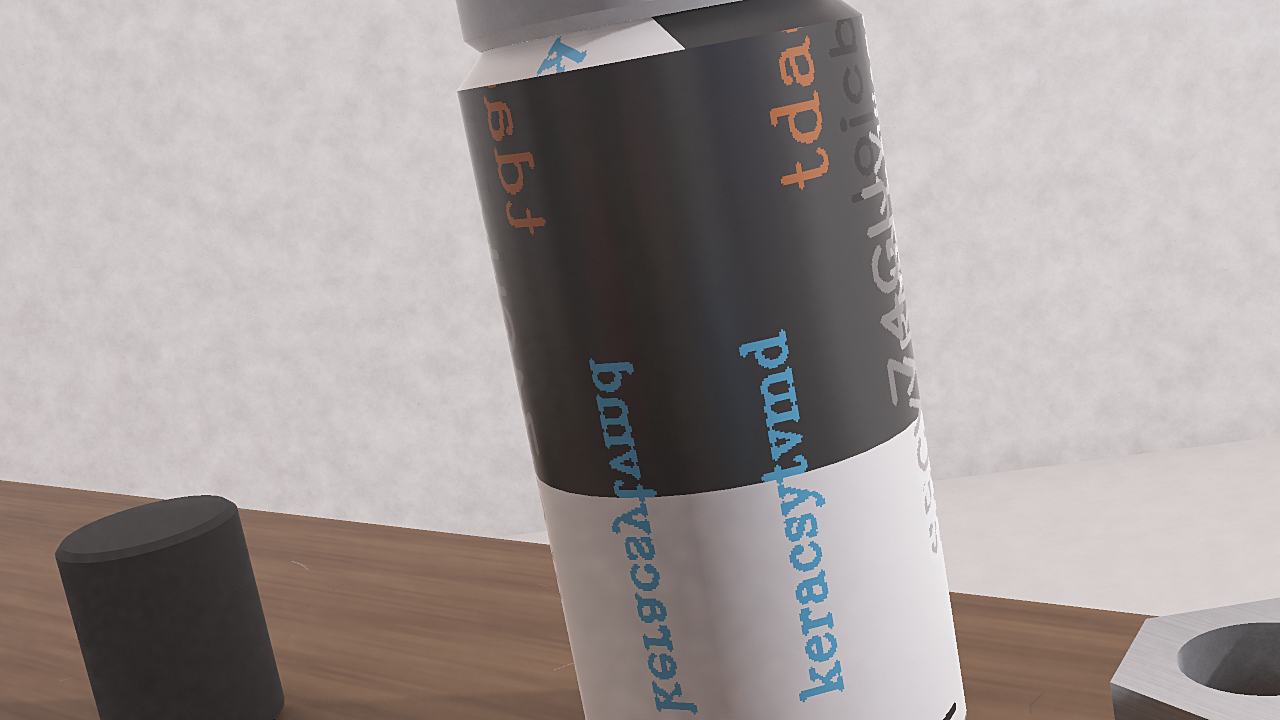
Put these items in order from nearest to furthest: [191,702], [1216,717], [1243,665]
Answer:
[1216,717] < [1243,665] < [191,702]

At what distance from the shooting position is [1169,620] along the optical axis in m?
0.229

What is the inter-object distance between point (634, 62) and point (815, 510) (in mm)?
68

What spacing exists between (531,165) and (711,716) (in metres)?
0.084

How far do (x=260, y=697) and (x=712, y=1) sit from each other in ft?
0.579

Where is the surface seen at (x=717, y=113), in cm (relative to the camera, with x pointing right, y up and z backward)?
(1.0, 3.3, -19.9)

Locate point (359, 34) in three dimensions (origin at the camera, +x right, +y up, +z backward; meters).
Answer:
(-0.603, 0.700, -3.197)

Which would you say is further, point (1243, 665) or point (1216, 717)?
point (1243, 665)

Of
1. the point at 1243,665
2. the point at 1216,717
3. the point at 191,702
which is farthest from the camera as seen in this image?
the point at 191,702

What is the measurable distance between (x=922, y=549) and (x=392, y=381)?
3200 mm

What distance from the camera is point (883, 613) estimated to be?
21.9 centimetres

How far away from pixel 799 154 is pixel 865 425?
0.040 meters

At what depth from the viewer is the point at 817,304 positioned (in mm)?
208

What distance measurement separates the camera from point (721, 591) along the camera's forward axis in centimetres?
21.3

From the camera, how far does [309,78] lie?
3.235 m

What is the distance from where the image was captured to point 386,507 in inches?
135.46

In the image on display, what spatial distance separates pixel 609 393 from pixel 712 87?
45 millimetres

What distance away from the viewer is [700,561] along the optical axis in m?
0.212

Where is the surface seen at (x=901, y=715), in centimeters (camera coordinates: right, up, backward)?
(3.9, -5.3, -22.2)

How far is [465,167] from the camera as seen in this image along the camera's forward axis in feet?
10.600

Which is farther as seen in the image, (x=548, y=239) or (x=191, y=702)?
(x=191, y=702)

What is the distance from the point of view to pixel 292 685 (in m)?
0.325
